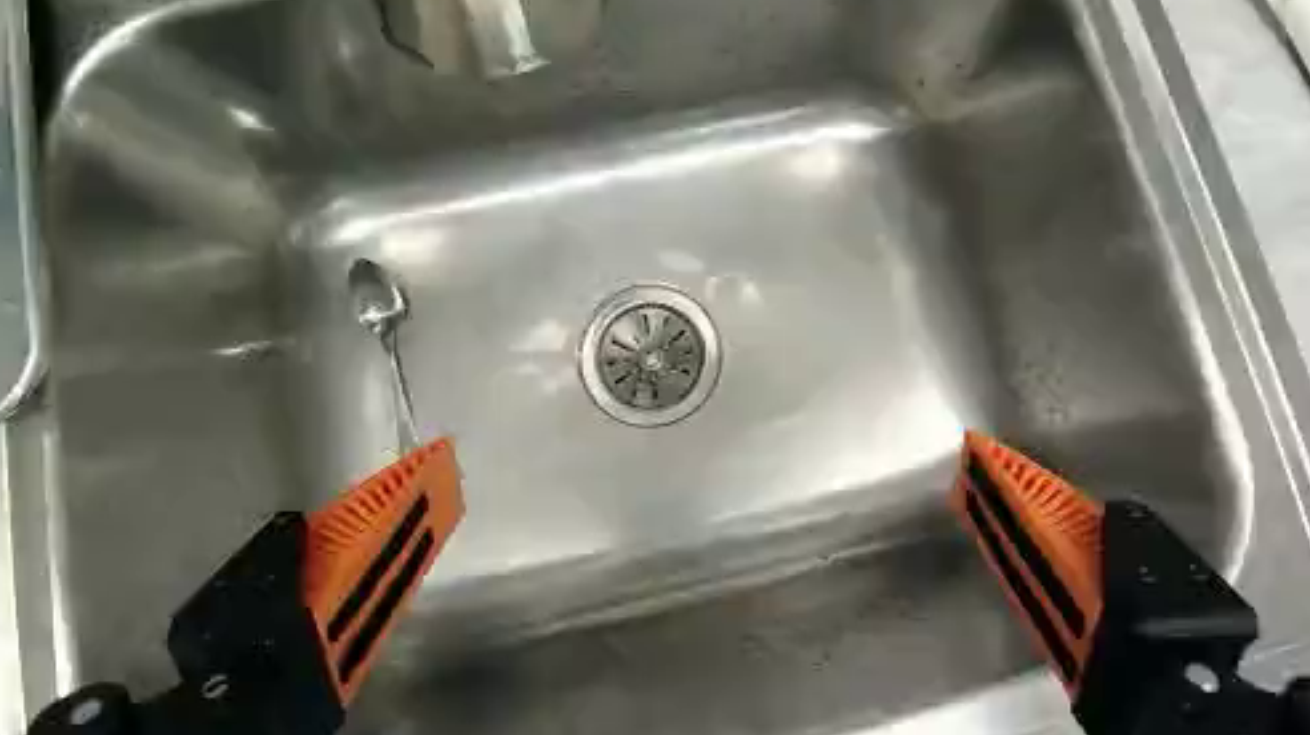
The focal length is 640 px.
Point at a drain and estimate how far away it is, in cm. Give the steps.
Location: (648, 360)
Endpoints: (579, 356), (720, 356)
Size in the image = 720 − 579 = 141 px
Physical size ≈ 11.3 cm
Distance from the camera = focal length × physical size / size in the image = 640 × 11.3 / 141 = 51.3 cm
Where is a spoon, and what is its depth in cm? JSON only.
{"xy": [379, 296], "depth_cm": 49.4}
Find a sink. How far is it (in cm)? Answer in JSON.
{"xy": [840, 336], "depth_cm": 51.8}
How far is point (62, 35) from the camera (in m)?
0.316
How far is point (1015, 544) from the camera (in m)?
0.150
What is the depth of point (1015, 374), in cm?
44.9
